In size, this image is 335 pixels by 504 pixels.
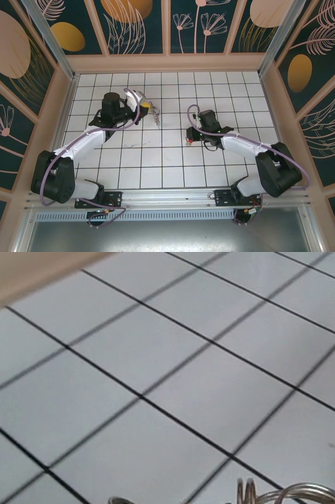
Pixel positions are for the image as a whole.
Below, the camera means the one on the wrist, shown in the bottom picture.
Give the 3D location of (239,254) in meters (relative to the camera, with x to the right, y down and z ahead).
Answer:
(0.094, -0.160, 0.577)

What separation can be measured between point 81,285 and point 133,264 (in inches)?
2.83

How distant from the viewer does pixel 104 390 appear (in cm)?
40.9

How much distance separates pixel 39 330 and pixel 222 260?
241 mm

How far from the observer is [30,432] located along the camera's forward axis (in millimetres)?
378

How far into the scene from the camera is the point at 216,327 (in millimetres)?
470

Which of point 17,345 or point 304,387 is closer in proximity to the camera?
point 304,387

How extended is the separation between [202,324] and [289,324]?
0.094 metres

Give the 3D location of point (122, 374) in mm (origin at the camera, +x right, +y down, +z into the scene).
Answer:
(-40, -3, 422)

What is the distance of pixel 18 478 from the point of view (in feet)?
1.136

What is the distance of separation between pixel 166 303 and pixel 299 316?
0.148m

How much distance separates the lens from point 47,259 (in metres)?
0.553

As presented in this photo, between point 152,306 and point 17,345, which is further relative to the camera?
point 152,306

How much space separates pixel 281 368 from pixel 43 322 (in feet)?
0.808

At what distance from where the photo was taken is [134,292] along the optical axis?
518 millimetres

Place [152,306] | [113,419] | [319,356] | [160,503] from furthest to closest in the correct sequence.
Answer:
[152,306]
[319,356]
[113,419]
[160,503]

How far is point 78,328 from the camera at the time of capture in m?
0.473

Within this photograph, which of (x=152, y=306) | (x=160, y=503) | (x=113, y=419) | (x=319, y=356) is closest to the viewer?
(x=160, y=503)

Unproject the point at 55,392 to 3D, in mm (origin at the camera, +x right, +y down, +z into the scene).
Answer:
(-96, 13, 408)

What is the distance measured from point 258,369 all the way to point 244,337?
0.164ft

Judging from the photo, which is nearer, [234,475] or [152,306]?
[234,475]

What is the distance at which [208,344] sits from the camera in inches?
17.72

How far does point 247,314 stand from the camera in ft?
1.591
